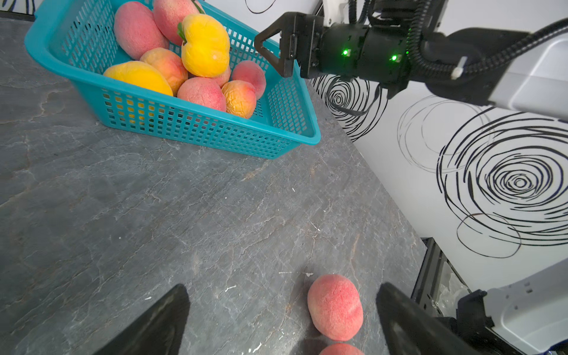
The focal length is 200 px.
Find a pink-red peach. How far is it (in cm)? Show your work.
Pixel: (334, 302)
Opposite edges: (310, 314), (360, 302)
Size in pixels = √((360 - 310)² + (314 - 302)²) = 51 px
Actual size ≈ 7.1 cm
Depth = focal length · actual size / size in pixels = 200 · 7.1 / 51 = 27.8 cm
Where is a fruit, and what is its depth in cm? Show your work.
Pixel: (139, 35)
Opposite edges: (117, 42), (154, 21)
Size in pixels = √((154 - 117)² + (42 - 21)²) = 43 px
Actual size ≈ 6.5 cm
Depth = focal length · actual size / size in pixels = 200 · 6.5 / 43 = 30.2 cm
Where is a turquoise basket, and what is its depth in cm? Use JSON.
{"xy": [69, 37], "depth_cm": 21.3}
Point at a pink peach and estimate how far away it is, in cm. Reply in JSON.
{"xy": [200, 90], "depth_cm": 29.7}
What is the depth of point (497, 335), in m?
0.288
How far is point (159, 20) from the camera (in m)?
0.305
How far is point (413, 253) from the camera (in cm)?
52.8
